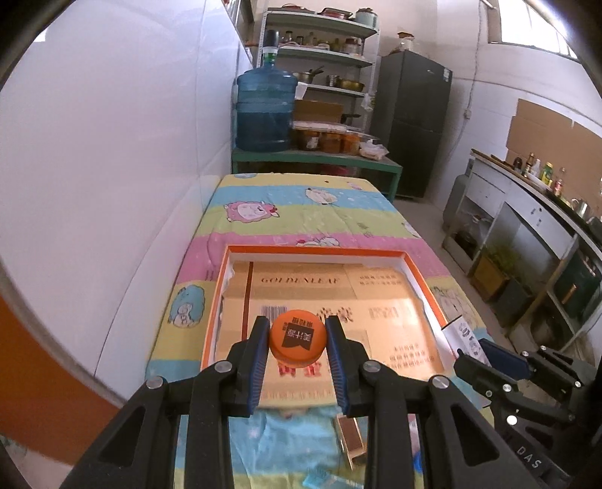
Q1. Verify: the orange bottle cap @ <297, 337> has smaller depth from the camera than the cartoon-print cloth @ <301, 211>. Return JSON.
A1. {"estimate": true}

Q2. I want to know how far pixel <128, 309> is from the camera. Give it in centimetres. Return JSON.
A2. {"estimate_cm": 19.2}

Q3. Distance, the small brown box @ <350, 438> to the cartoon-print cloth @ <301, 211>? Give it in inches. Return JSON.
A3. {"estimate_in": 17.8}

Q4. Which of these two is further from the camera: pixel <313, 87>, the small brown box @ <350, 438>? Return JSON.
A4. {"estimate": "pixel <313, 87>"}

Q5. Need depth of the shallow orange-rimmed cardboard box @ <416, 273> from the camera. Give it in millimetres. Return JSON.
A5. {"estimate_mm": 338}

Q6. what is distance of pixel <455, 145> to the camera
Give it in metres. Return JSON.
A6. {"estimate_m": 1.635}

